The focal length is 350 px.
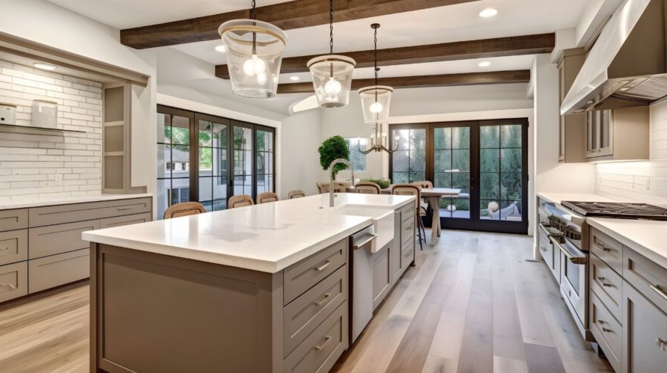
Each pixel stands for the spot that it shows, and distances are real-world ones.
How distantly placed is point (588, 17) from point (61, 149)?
5351 mm

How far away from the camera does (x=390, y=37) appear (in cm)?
414

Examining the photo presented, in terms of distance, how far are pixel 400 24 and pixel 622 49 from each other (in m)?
2.25

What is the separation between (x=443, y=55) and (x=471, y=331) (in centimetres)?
322

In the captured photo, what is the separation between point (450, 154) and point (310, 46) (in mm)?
3647

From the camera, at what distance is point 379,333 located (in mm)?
2560

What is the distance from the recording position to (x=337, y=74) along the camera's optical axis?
98.1 inches

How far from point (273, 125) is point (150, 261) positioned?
18.3 ft

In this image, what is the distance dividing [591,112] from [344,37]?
2.72 meters

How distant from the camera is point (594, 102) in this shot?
271cm

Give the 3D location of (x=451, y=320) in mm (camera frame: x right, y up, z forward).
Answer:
(920, -1045, 2798)

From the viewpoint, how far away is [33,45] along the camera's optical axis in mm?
3043

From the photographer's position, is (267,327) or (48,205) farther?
(48,205)

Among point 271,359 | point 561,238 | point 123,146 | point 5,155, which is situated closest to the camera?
point 271,359

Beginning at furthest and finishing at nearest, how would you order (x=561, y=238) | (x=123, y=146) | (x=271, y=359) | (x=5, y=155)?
1. (x=123, y=146)
2. (x=5, y=155)
3. (x=561, y=238)
4. (x=271, y=359)

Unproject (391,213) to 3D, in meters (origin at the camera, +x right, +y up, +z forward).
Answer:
(0.47, -0.22, 2.87)

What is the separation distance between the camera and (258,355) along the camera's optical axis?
1.43m

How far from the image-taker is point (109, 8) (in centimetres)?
330

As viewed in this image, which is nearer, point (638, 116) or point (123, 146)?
point (638, 116)

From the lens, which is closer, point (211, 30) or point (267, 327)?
point (267, 327)

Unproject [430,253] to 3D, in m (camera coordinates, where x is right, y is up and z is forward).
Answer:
(1.33, -0.93, 4.94)

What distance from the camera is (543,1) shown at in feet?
10.5

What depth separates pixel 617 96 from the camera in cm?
260
